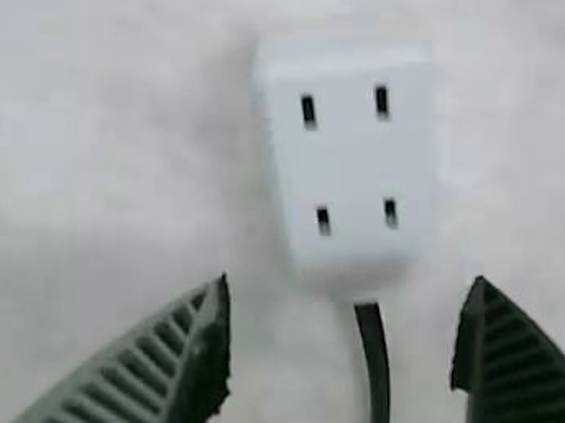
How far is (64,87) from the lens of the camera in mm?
142

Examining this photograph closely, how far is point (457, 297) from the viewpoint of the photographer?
169 millimetres

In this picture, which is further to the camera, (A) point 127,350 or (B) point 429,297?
(B) point 429,297

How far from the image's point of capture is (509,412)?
0.099 metres

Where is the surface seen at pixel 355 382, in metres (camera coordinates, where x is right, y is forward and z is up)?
(0.017, 0.182, -0.041)

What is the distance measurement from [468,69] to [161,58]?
0.195ft

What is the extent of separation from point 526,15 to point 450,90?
19 millimetres

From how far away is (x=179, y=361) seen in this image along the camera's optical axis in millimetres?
110

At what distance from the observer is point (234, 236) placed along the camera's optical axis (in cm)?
16.1

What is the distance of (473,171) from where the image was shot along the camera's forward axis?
155 mm

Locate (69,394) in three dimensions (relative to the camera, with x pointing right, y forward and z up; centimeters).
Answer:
(-2.8, 10.0, -2.4)

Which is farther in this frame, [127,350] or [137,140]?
[137,140]

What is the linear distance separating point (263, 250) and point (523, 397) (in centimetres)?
7.2

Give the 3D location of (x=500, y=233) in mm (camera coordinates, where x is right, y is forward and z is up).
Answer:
(46, 161, -5)

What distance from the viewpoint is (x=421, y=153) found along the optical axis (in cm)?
13.8

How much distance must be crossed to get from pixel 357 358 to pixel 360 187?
0.175 ft

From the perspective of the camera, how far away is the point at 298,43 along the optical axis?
133 millimetres

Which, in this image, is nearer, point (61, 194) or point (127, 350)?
point (127, 350)

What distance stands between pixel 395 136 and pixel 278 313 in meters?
0.055

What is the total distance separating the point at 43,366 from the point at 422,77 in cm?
11.0

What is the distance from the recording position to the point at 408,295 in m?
0.168
